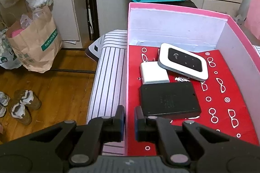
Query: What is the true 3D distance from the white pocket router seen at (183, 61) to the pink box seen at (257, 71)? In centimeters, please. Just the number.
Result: 13.7
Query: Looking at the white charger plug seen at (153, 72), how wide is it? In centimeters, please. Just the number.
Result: 4.5
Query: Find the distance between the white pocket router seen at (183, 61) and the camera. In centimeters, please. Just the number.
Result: 29.9
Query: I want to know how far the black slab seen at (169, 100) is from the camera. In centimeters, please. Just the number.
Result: 25.2
